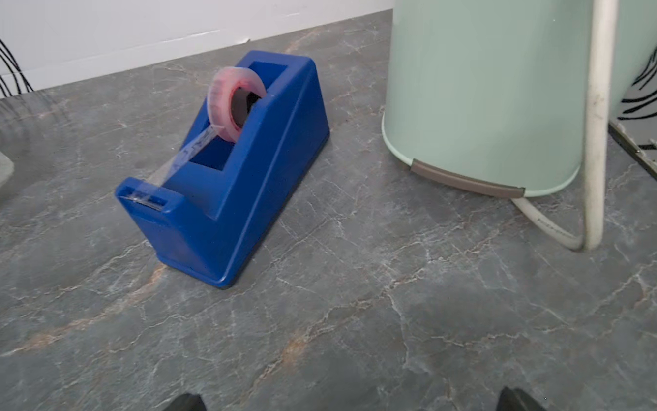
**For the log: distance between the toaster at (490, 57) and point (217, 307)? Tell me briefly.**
A string stretched from the toaster at (490, 57) to point (217, 307) would measure 0.200 m.

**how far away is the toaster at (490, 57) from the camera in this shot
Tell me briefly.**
In camera coordinates, the toaster at (490, 57) has a depth of 0.154 m.

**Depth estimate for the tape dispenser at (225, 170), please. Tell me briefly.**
In this image, the depth of the tape dispenser at (225, 170) is roughly 0.206 m.

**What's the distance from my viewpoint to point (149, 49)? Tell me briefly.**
The depth of point (149, 49) is 0.460 m.

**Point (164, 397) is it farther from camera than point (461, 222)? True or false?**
false

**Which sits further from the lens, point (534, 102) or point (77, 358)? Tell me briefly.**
Comparing how far point (77, 358) and point (534, 102) are from the camera, the farther is point (77, 358).

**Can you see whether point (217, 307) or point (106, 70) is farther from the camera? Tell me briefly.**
Comparing point (106, 70) and point (217, 307), the more distant object is point (106, 70).

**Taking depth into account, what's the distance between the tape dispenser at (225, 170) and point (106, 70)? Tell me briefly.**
A string stretched from the tape dispenser at (225, 170) to point (106, 70) would measure 0.381 m.

